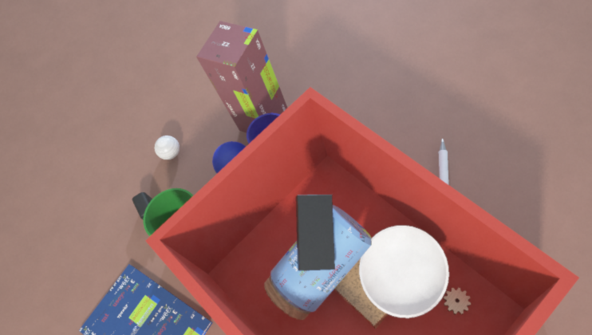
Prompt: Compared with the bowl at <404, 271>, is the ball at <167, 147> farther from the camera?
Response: Yes

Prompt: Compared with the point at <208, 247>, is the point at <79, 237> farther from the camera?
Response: Yes

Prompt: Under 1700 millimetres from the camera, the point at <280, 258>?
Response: Yes

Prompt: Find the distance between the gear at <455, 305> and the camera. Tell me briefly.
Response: Depth: 640 millimetres.

